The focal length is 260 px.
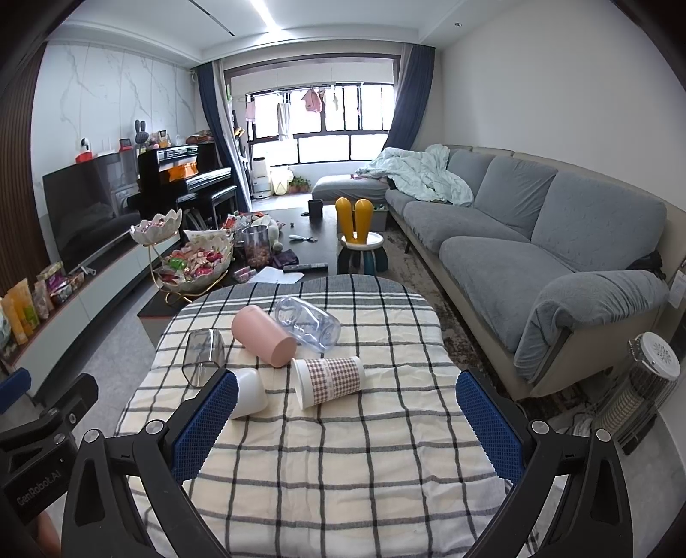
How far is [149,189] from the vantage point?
184.9cm

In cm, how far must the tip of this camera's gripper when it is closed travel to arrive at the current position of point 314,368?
22.0

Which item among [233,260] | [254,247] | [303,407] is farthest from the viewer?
[233,260]

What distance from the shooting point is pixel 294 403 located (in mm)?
361

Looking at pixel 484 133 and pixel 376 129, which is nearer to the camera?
pixel 484 133

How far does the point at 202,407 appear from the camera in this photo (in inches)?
3.02

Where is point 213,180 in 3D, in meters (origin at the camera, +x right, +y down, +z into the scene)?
(-1.490, -1.284, 2.483)

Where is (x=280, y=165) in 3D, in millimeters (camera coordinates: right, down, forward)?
(-1205, -2374, 4298)

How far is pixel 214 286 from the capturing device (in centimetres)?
78.7

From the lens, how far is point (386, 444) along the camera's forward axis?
299 millimetres

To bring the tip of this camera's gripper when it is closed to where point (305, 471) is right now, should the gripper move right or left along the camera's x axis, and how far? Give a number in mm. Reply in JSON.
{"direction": "left", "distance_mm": 51}

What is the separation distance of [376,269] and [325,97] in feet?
11.483

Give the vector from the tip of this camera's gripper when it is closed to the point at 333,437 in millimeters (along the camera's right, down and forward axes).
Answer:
(-19, 149, 183)

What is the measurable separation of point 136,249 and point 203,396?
6.994 ft

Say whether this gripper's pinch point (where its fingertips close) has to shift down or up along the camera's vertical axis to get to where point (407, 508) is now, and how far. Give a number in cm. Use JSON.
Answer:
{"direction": "down", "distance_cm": 20.3}

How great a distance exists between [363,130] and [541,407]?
4.668 m

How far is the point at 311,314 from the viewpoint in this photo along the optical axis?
1.464 feet

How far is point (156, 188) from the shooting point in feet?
6.126

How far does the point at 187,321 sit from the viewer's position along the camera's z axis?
20.65 inches

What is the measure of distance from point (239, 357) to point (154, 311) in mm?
538

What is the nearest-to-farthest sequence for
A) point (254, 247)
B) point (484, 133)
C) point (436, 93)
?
point (254, 247) < point (484, 133) < point (436, 93)

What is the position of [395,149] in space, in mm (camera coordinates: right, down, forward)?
(556, -1684, 2680)

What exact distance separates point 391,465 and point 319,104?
4.421m

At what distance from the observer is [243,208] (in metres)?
3.195

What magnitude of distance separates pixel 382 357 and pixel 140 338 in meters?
1.500

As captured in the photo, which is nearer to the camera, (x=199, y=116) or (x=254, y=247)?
(x=254, y=247)

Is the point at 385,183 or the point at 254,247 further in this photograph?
the point at 385,183
